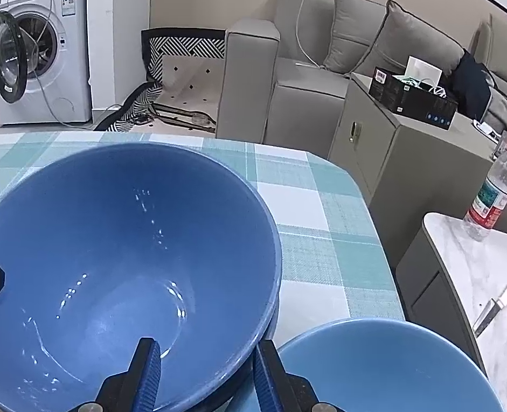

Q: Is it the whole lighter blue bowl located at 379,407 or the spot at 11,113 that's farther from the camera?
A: the spot at 11,113
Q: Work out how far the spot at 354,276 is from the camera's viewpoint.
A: 30.2 cm
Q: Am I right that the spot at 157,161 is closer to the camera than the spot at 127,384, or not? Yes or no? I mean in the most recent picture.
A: no
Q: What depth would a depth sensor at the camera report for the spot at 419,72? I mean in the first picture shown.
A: 79.3 cm
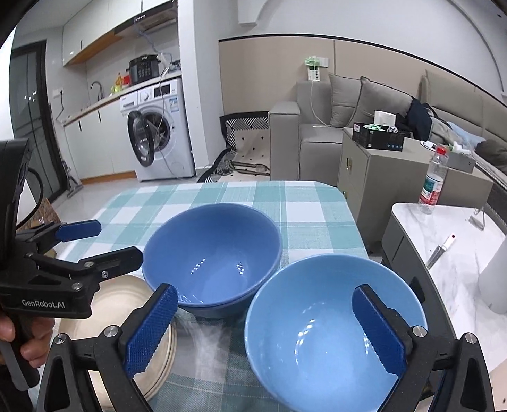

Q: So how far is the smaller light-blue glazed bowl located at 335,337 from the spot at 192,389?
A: 17.7 cm
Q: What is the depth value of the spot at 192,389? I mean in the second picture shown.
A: 16.3 cm
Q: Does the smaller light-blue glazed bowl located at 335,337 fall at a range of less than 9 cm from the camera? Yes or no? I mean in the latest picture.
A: no
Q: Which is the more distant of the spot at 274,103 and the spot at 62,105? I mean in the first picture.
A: the spot at 62,105
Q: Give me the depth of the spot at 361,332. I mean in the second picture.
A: 18.6 cm
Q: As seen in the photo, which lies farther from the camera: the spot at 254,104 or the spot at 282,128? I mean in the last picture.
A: the spot at 254,104
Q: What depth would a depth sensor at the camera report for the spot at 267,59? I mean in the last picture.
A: 157.8 cm
